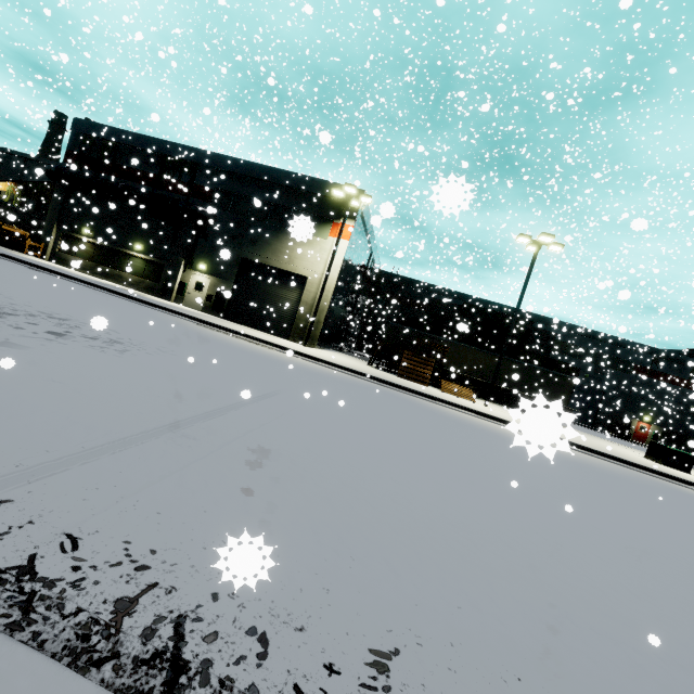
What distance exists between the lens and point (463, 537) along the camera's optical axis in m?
3.67

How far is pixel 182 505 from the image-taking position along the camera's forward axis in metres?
2.70

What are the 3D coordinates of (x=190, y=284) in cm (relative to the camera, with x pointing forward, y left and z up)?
(2481, 1120, 446)

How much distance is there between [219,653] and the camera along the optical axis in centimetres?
167

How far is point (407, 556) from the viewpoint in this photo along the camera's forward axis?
9.77 feet

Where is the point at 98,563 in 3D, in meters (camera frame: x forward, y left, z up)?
(1.95, 1.40, -1.22)

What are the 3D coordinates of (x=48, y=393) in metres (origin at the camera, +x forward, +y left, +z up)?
(3.98, 3.43, -0.53)

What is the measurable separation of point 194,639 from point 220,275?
983 inches

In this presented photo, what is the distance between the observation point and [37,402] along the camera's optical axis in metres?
3.63

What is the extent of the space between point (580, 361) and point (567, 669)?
46.9 metres

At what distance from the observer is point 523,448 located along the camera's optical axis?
35.7ft

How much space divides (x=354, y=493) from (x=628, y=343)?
160 feet

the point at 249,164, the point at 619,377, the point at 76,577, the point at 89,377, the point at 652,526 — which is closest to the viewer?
the point at 76,577

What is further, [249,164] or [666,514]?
[249,164]

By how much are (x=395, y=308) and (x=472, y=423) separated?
107 ft

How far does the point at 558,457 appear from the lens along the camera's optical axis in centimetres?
1144

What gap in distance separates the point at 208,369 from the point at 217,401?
95.8 inches

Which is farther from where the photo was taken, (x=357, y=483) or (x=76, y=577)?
(x=357, y=483)

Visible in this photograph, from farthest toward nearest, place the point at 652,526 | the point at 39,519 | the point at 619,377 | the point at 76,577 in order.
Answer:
the point at 619,377 > the point at 652,526 > the point at 39,519 > the point at 76,577

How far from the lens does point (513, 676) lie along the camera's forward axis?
2.08 m

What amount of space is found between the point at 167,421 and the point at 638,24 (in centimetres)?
1505

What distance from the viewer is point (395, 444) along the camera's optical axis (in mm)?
6535

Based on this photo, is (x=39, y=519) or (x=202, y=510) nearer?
(x=39, y=519)
